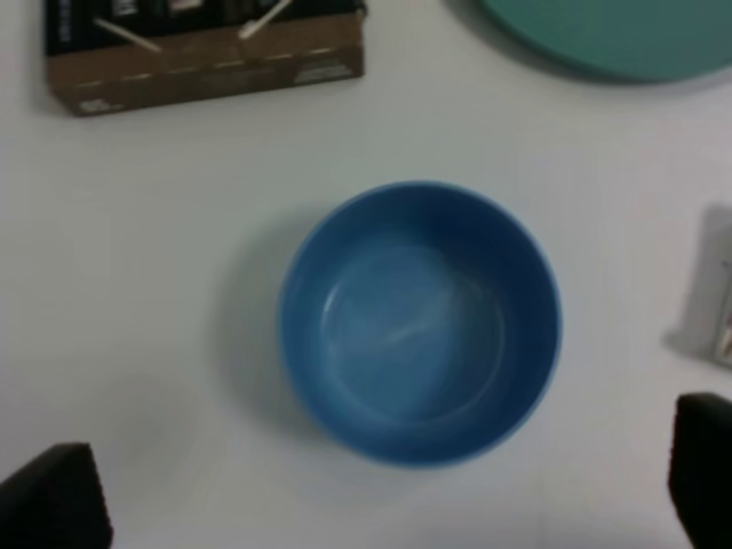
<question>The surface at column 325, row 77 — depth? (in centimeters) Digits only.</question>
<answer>36.1</answer>
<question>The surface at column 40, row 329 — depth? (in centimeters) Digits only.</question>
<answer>34.2</answer>
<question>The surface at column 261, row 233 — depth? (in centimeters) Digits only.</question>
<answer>35.0</answer>
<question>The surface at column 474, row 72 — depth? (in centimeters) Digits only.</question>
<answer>36.7</answer>
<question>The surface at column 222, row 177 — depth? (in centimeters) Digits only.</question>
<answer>35.8</answer>
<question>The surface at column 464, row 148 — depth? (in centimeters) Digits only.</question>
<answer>35.7</answer>
